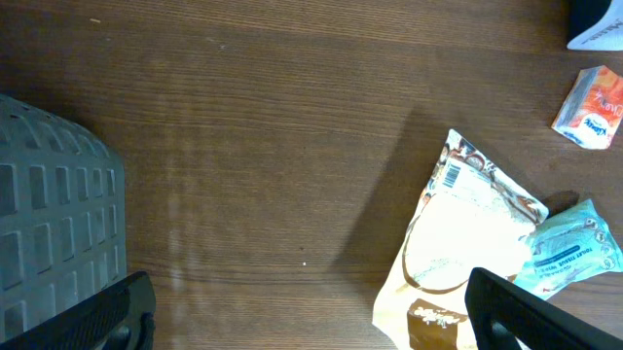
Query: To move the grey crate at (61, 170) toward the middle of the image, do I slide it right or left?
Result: right
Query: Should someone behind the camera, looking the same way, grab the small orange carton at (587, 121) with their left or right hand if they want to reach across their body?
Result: left
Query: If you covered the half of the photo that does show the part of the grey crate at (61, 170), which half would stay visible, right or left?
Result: right
